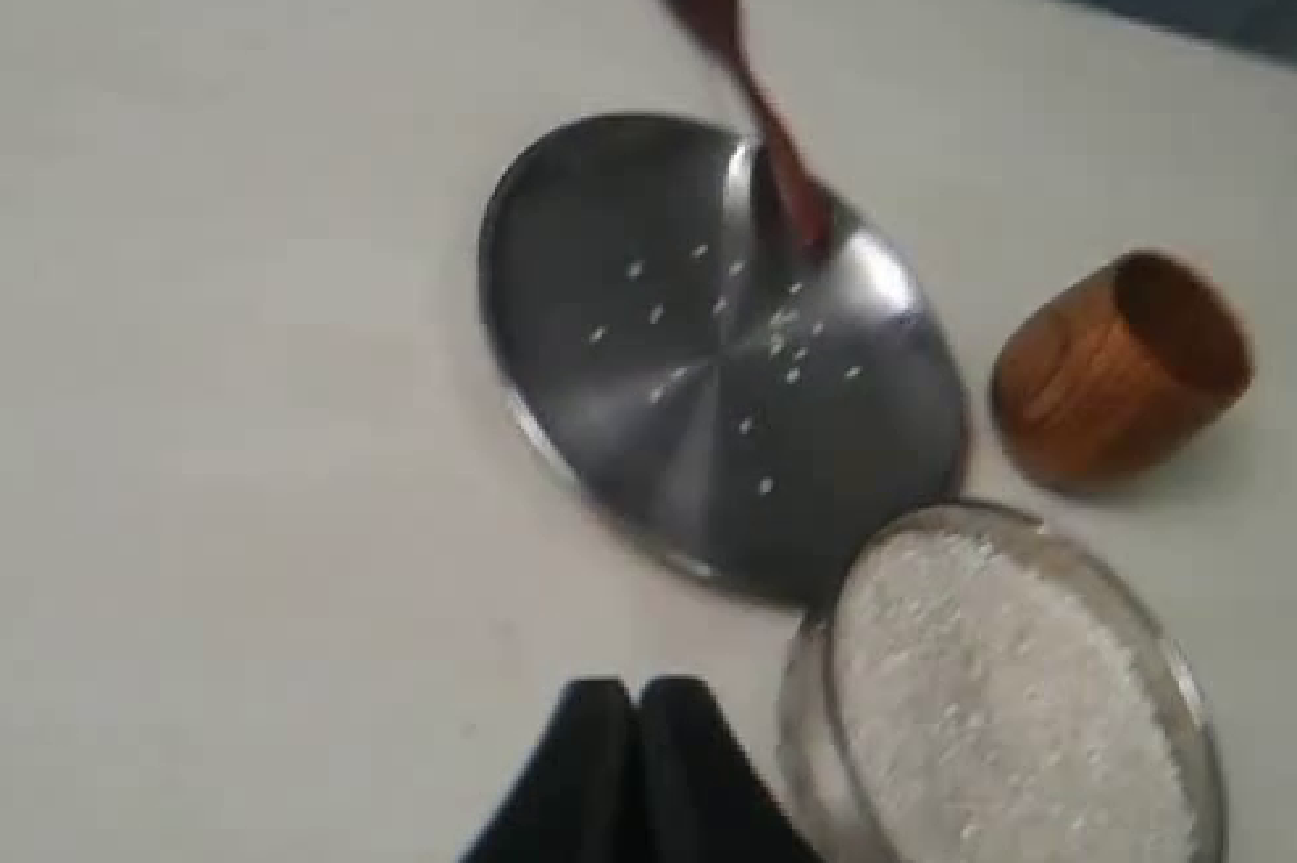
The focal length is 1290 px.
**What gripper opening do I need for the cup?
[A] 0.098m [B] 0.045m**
[A] 0.098m

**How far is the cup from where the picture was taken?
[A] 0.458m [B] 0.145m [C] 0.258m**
[A] 0.458m

